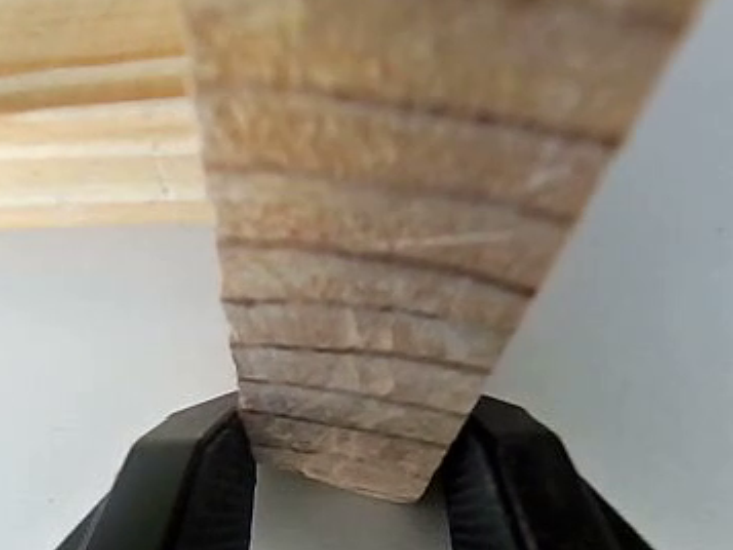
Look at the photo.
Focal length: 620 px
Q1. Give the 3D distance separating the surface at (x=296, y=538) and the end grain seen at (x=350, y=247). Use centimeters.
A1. ~5.4 centimeters

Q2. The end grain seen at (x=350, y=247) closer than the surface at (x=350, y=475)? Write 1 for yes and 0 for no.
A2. 1

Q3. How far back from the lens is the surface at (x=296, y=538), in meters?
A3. The depth is 0.089 meters.

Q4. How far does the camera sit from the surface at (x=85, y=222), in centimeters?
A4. It's about 12.5 centimeters away.

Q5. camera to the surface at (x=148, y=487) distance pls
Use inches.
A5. It's about 2.5 inches away.

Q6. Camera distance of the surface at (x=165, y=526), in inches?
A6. I'd estimate 2.3 inches.

